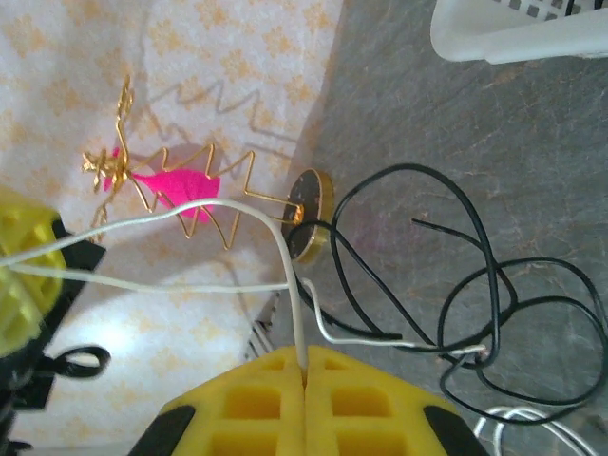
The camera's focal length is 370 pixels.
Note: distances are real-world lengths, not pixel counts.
point <291, 309> / point <105, 324> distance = 13.2 inches.
range to point <528, 240> = 10.4 inches.
point <389, 143> to point <528, 240> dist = 8.7 inches.
more distant of point <291, 309> / point <345, 333> = Point <291, 309>.
estimated depth of point <389, 143> = 17.6 inches.
